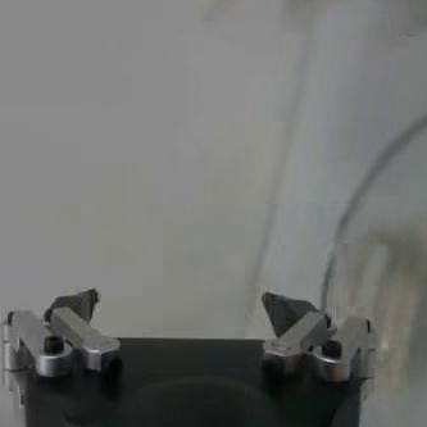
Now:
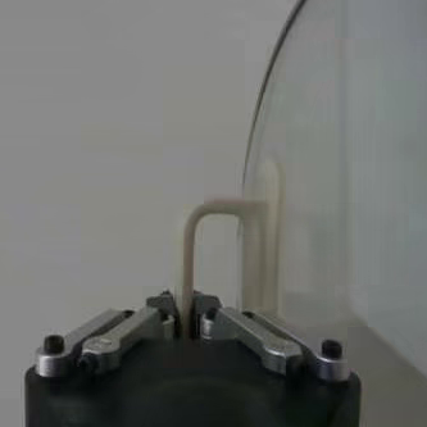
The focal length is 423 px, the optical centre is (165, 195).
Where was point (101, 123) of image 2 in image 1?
[65, 137]
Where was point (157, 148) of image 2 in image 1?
[108, 171]
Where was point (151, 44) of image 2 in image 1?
[127, 81]
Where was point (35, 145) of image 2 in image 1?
[0, 140]
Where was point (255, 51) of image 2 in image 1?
[215, 112]
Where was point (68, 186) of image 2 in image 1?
[20, 184]
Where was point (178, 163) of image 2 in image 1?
[124, 190]
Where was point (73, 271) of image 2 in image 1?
[5, 261]
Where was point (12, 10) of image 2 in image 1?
[12, 17]
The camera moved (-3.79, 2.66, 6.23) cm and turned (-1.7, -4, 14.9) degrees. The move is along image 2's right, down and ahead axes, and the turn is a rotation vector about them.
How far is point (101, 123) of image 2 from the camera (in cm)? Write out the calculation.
In image 1: (65, 137)
Lens distortion: small
With the camera's turn undone = (65, 137) rotated by (1.7, 4, -14.9) degrees = (82, 149)
Parallax in y = 149 - 123 = 26 px
Pixels from centre = 149 - 195 = -46 px
Depth = (focal length · move down - pixels from centre · move ahead) / parallax = (423 · 2.66 - (-46) · 6.23) / 26 = (1125.18 - (-286.58)) / 26 = 1411.76 / 26 = 54.3 cm
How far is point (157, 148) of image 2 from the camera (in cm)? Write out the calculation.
In image 1: (108, 171)
Lens distortion: small
With the camera's turn undone = (108, 171) rotated by (1.7, 4, -14.9) degrees = (132, 170)
Parallax in x = 132 - 157 = -25 px
Pixels from centre = 132 - 165 = -33 px
Depth = (focal length · move right - pixels from centre · move ahead) / parallax = (423 · (-3.79) - (-33) · 6.23) / (-25) = (-1603.17 - (-205.59)) / (-25) = -1397.58 / (-25) = 55.9 cm
